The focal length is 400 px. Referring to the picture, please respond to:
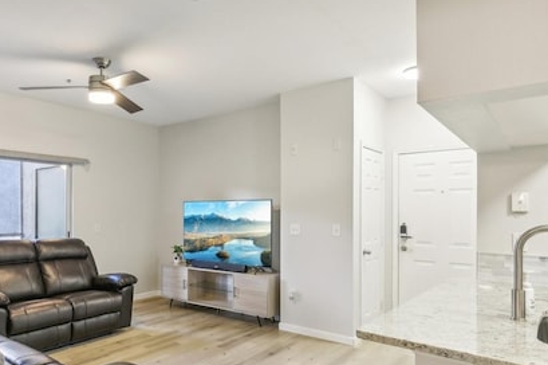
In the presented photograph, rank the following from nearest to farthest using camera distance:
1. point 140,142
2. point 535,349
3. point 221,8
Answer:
point 535,349 → point 221,8 → point 140,142

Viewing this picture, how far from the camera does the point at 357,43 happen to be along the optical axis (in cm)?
341

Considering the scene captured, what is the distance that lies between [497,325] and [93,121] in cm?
507

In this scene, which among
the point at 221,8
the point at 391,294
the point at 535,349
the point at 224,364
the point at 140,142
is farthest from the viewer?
the point at 140,142

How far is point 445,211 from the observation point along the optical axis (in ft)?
14.8

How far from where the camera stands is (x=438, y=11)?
1.48 metres

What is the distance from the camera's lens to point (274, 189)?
5012 mm

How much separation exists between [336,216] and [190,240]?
2042 mm

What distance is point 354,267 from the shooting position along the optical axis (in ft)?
13.2

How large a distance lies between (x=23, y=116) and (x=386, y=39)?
394 cm

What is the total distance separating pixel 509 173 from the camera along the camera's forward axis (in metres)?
2.62

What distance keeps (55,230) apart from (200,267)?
198 centimetres

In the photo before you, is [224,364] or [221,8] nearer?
[221,8]

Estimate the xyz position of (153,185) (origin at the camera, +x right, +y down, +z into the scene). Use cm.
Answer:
(-192, 6, 605)

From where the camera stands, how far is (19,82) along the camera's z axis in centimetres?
388

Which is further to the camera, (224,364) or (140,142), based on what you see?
(140,142)

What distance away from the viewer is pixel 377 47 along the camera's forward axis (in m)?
3.49

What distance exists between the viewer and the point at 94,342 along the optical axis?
3592 mm

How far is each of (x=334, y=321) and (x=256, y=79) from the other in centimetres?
258

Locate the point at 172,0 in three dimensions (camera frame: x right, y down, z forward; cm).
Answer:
(-67, -117, 259)

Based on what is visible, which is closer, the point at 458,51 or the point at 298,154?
the point at 458,51

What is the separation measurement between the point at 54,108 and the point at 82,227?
1.56 m

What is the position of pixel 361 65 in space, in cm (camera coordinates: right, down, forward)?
(75, -104, 386)
